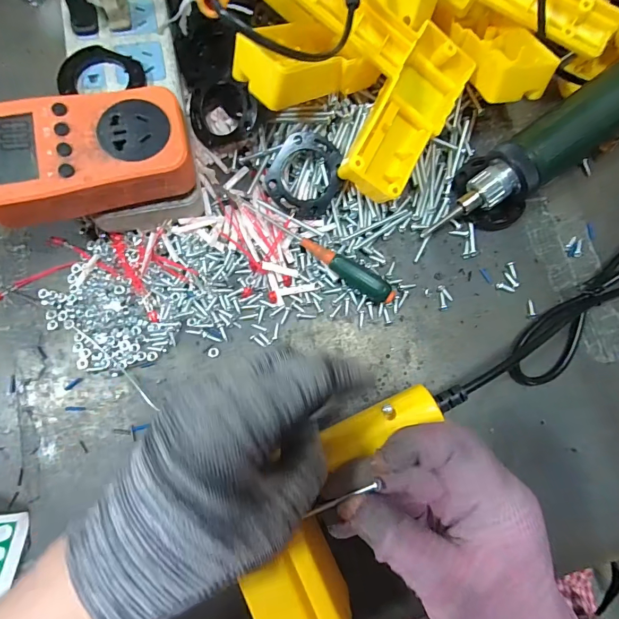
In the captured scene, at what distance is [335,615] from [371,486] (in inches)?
2.78

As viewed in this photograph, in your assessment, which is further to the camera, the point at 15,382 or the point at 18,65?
the point at 18,65

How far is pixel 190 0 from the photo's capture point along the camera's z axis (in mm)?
307

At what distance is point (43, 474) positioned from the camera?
10.34 inches

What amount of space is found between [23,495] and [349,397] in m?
0.230

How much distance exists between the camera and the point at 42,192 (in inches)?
8.88

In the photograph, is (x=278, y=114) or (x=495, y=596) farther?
(x=278, y=114)

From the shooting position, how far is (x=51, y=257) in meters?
0.292

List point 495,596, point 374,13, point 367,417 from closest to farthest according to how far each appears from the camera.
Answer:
point 495,596 → point 367,417 → point 374,13

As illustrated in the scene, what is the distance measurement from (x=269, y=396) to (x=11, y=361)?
23.1cm

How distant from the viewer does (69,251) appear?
0.291 meters

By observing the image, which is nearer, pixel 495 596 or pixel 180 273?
pixel 495 596

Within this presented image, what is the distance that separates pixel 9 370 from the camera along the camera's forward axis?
0.911ft

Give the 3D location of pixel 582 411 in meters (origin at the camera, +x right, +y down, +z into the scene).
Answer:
(0.194, 0.073, 0.279)

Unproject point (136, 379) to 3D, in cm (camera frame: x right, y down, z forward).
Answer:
(-12.2, 4.9, 27.6)

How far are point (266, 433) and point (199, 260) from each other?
169 millimetres

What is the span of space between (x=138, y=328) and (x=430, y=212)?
233 mm

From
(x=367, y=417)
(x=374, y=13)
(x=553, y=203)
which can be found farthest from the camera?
(x=553, y=203)

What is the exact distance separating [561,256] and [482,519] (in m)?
0.214

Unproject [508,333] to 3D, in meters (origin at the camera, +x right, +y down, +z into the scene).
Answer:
(0.146, 0.017, 0.289)

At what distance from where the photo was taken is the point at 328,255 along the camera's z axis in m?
0.277

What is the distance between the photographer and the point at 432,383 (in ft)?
0.923

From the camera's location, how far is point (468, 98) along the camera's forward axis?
315mm
